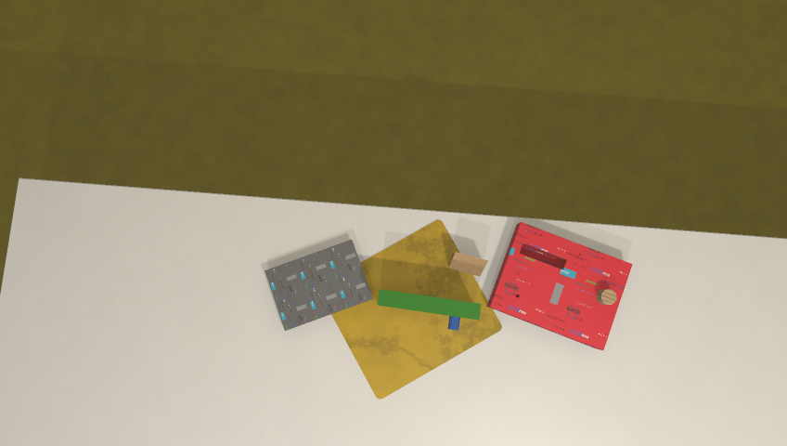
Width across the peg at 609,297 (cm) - 2.8 cm
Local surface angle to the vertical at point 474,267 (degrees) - 24 degrees
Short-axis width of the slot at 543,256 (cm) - 2.1 cm
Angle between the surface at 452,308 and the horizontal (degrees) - 0 degrees
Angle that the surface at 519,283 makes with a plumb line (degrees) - 90 degrees
